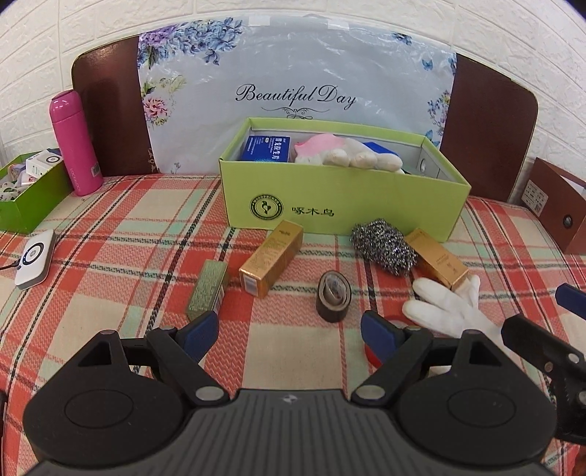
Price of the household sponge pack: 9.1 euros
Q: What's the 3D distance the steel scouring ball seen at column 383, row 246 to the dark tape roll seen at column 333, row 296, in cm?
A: 7.6
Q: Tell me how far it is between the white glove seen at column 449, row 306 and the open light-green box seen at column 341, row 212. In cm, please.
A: 15.1
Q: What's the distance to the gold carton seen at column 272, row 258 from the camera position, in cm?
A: 24.7
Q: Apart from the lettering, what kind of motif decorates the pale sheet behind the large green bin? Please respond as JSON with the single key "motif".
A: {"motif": "floral"}
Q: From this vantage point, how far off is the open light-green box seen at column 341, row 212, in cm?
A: 29.3
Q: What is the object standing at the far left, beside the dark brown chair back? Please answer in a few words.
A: A pink bottle
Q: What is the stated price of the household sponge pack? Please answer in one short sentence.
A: The stated price is 9.1 euros.
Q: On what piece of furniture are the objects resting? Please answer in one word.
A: Table
